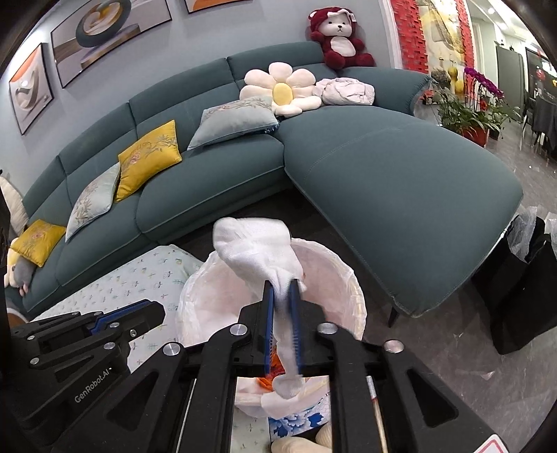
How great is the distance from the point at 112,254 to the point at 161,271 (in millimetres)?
622

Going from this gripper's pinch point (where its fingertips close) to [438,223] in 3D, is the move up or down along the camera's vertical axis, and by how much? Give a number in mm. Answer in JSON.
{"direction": "up", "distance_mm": 59}

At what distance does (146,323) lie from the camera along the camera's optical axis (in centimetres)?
11.5

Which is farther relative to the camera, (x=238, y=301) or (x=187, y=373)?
(x=238, y=301)

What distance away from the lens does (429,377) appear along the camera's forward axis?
4.5 cm

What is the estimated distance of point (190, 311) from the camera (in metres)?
0.28

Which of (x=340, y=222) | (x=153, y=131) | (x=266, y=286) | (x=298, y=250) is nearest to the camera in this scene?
(x=266, y=286)

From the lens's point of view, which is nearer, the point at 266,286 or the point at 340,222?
the point at 266,286

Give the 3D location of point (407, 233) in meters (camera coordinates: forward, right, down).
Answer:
(0.380, 0.257, -0.002)

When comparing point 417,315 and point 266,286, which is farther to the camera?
point 417,315

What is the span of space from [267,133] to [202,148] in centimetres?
32.2

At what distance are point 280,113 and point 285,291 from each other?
3.796 ft

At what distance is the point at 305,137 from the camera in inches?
30.42

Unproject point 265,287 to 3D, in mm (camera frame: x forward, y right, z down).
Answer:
(109, -7, 27)

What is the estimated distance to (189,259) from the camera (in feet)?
1.41

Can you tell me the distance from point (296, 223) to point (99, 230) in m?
0.96

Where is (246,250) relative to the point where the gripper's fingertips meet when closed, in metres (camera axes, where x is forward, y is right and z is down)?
(0.007, -0.022, -0.026)

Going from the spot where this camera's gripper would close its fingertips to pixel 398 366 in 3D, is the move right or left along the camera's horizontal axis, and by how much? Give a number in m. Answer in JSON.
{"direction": "right", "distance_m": 0.038}

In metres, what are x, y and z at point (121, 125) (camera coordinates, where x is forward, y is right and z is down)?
(0.991, -1.032, -0.710)

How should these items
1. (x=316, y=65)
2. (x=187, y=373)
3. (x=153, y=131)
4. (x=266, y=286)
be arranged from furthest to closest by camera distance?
(x=316, y=65)
(x=153, y=131)
(x=266, y=286)
(x=187, y=373)

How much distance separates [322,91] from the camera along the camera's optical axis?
3.529ft

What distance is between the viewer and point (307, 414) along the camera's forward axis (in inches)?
12.85

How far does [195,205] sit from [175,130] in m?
0.58

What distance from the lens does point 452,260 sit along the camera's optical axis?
328 mm

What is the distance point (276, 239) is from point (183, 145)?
1186 mm

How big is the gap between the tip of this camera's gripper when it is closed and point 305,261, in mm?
221

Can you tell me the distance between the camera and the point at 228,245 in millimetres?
141
